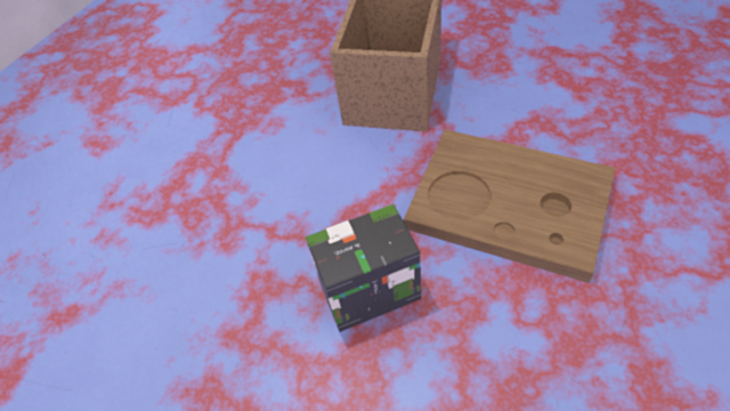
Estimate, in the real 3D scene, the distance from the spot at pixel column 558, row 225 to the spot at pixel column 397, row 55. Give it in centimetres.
17.8 cm

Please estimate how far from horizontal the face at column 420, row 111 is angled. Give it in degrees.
90 degrees

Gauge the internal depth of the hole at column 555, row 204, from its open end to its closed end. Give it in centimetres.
0.8 cm

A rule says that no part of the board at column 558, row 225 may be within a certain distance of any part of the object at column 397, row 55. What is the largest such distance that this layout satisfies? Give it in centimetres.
1.8 cm

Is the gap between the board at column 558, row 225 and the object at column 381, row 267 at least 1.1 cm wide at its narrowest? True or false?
True

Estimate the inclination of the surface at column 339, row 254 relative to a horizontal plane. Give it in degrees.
0 degrees

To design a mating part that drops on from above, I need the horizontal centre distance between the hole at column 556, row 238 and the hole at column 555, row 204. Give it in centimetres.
3.1 cm

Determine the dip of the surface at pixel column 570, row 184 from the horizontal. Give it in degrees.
0 degrees

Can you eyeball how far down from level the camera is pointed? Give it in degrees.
52 degrees

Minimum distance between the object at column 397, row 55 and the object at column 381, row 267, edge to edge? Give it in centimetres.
13.1 cm

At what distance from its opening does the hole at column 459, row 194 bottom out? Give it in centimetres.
0.4 cm

